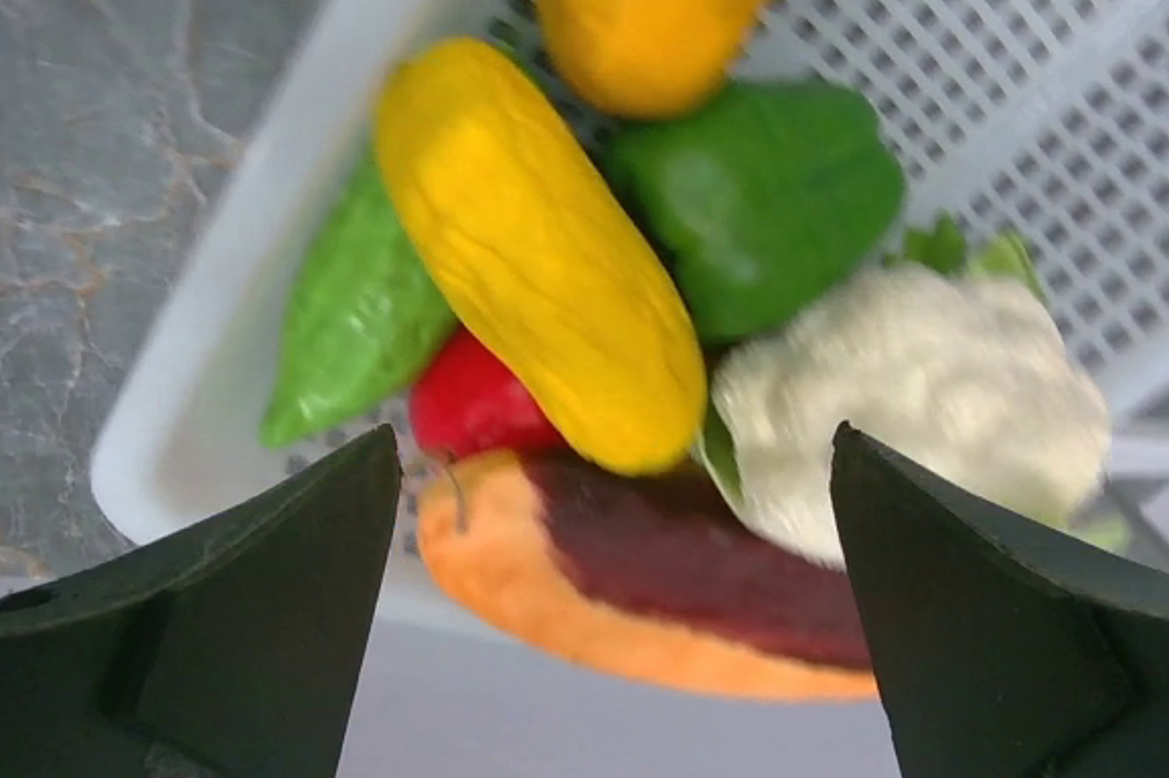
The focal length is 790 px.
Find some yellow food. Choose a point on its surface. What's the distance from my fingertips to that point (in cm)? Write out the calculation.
Where the fingertips would meet: pixel (612, 463), depth: about 14.9 cm
Yellow food: pixel (529, 248), depth: about 17.8 cm
Forward = object depth - fingertip depth = 17.8 - 14.9 = 2.9 cm
Right of the fingertips: about -1.9 cm
Down from the fingertips: about -4.4 cm
Straight-line distance = sqrt(forward^2 + right^2 + down^2) = sqrt(2.9^2 + (-1.9)^2 + (-4.4)^2) = 5.6 cm
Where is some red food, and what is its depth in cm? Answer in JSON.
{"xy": [471, 406], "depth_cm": 23.8}
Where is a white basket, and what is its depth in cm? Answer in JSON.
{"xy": [1056, 31], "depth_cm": 27.5}
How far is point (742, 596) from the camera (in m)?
0.260
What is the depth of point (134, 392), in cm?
17.3
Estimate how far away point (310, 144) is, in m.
0.145
